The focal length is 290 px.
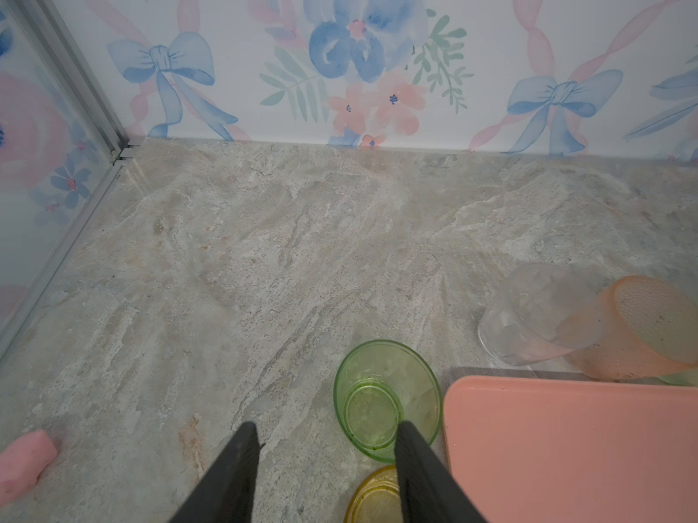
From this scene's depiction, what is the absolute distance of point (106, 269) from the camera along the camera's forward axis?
322 millimetres

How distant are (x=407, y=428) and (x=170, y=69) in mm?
521

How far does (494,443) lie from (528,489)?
0.115ft

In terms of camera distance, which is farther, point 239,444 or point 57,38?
point 57,38

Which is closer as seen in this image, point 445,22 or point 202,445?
point 202,445

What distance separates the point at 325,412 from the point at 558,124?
52.8cm

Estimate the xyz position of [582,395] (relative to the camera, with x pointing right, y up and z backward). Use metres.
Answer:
(0.216, -0.117, -0.286)

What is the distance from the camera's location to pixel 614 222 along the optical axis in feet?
1.386

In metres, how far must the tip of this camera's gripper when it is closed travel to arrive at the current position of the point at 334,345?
0.206

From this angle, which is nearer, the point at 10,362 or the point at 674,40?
the point at 10,362

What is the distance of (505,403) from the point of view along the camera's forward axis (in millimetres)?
277

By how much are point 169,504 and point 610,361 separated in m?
0.376

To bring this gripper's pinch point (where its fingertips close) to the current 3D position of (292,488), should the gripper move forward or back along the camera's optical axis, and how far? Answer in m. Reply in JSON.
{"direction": "forward", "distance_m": 0.137}

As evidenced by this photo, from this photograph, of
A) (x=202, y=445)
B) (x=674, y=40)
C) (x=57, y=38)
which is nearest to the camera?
(x=202, y=445)

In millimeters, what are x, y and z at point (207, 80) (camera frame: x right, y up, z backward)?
(-208, 247, -421)

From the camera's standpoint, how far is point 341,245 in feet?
1.202

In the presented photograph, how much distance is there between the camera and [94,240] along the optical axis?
342 millimetres

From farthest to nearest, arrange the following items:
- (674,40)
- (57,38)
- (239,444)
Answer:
(674,40) → (57,38) → (239,444)

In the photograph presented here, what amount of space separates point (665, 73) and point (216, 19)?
601mm

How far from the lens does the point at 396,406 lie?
10.63 inches

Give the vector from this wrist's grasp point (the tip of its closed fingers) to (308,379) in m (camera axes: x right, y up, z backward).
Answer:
(-0.033, -0.053, -0.184)

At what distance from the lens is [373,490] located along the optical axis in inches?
9.13

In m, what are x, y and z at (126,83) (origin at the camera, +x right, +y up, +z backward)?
(-0.332, 0.248, -0.420)

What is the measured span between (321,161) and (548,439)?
1.324 feet

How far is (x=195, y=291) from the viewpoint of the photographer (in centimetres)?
31.7

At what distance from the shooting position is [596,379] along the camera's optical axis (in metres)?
0.297

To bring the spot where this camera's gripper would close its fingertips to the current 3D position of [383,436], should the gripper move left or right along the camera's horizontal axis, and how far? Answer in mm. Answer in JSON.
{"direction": "right", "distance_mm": 36}
